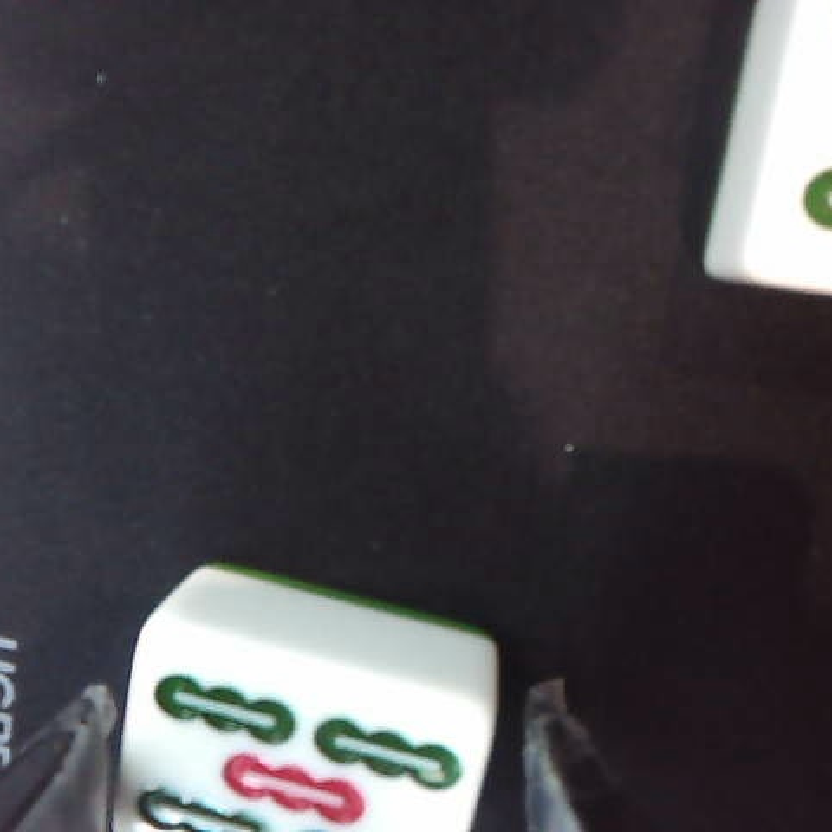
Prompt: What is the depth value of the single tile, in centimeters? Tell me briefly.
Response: Its depth is about 9.2 cm.

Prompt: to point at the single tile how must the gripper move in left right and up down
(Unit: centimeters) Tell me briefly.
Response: Jog 0.1 cm right and 0.4 cm up.

